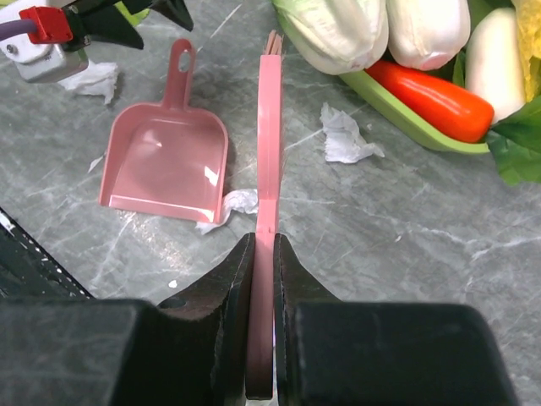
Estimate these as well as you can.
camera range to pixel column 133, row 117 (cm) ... 41
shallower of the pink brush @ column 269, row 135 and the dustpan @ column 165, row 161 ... pink brush
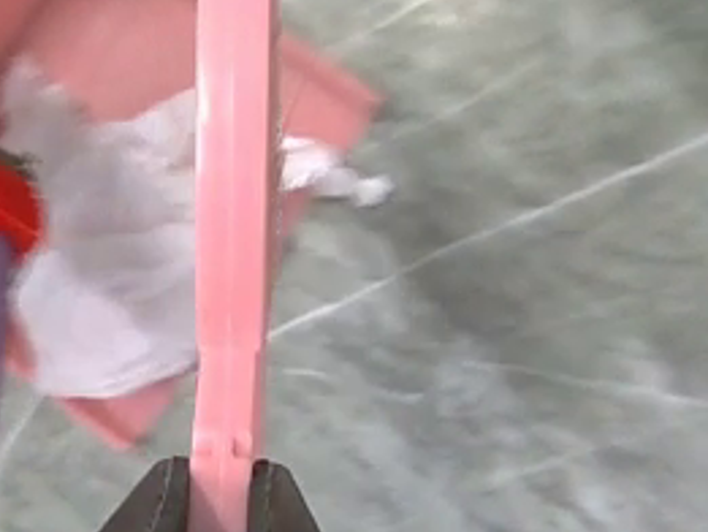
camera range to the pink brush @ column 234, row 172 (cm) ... 14
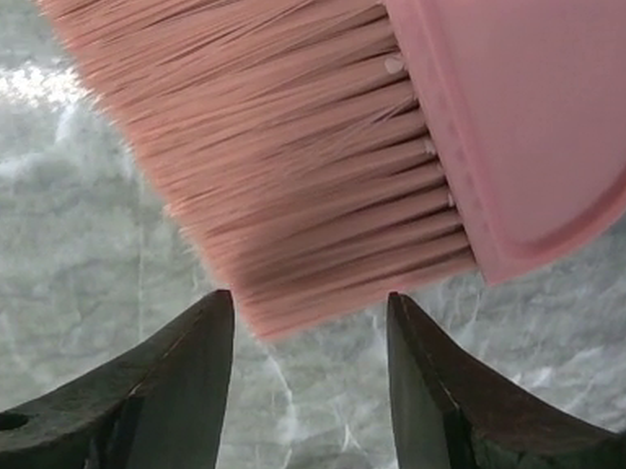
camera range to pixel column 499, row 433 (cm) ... 7
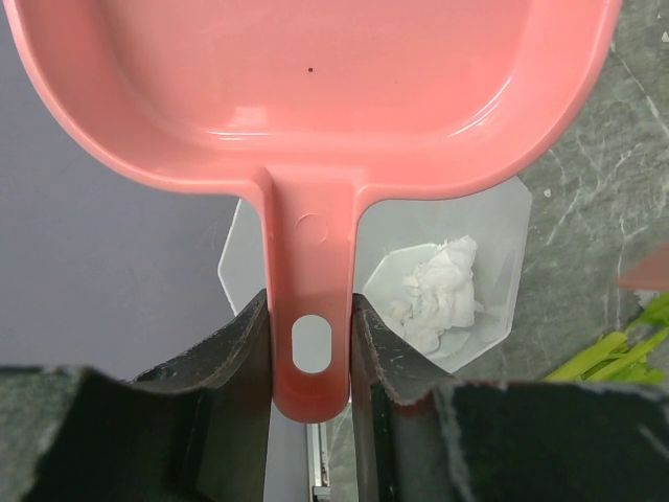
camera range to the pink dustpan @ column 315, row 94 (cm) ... 12
